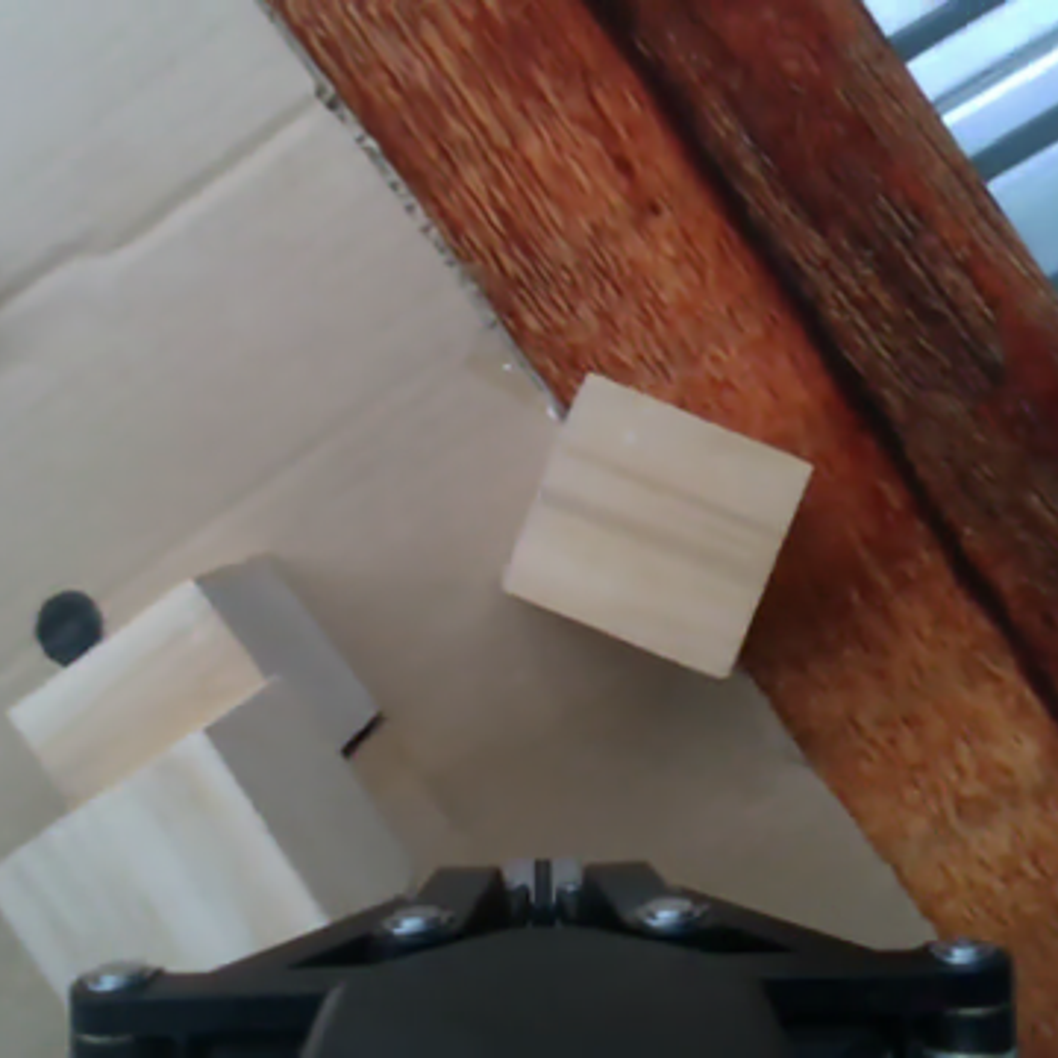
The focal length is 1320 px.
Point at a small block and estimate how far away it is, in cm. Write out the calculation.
Location: (659, 518)
Edges: (540, 479), (769, 573)
Apparent size = √((769 - 540)² + (573 - 479)²) = 248 px
Real size ≈ 6.1 cm
Distance = focal length × real size / apparent size = 1320 × 6.1 / 248 = 32.5 cm
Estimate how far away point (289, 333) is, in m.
0.386
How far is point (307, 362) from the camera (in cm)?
38.7
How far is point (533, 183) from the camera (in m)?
0.382
